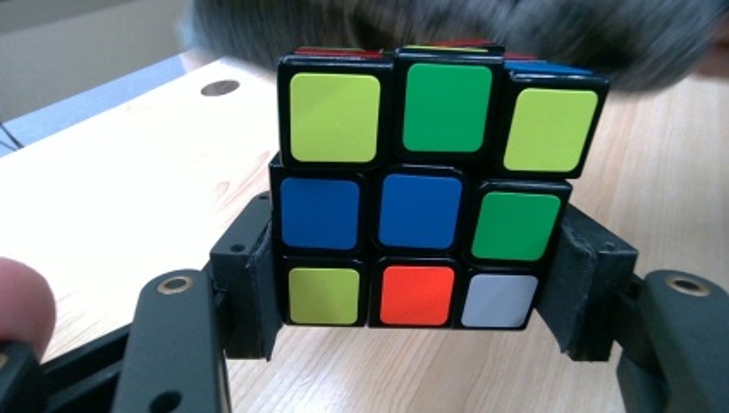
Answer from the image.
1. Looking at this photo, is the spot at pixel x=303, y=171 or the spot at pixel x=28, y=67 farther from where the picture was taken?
spot at pixel x=28, y=67
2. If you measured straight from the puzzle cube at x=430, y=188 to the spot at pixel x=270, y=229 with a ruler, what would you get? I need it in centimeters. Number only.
3.6
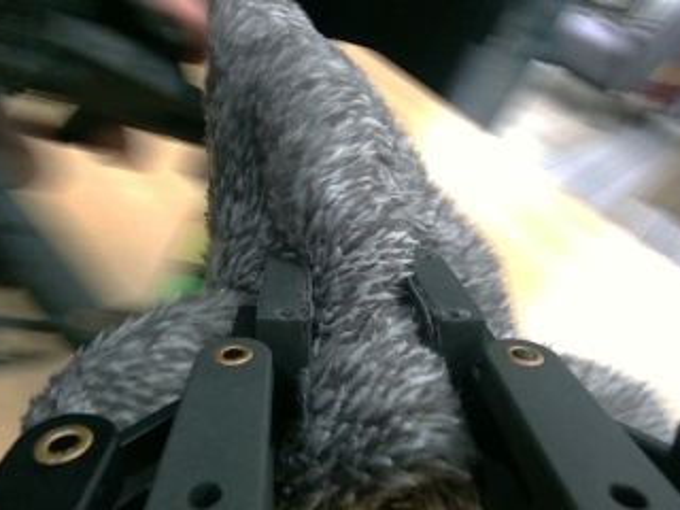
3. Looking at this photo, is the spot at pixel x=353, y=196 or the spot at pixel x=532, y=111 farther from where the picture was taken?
spot at pixel x=532, y=111
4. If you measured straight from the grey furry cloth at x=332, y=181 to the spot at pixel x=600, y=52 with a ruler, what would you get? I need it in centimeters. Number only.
314.8
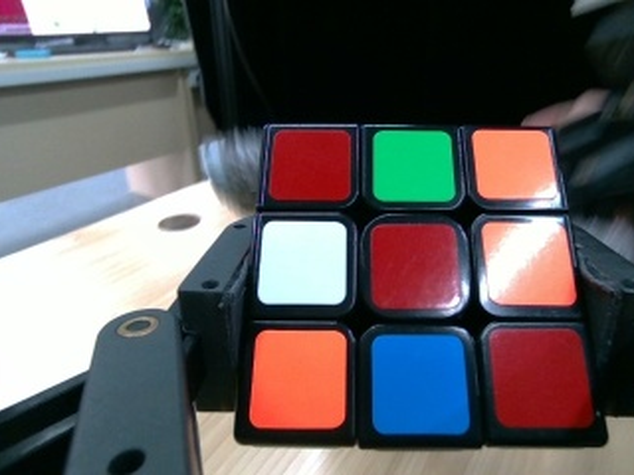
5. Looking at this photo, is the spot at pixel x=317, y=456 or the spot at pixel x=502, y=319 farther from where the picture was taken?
spot at pixel x=317, y=456
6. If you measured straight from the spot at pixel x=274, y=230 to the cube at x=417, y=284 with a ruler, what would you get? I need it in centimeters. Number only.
2.9
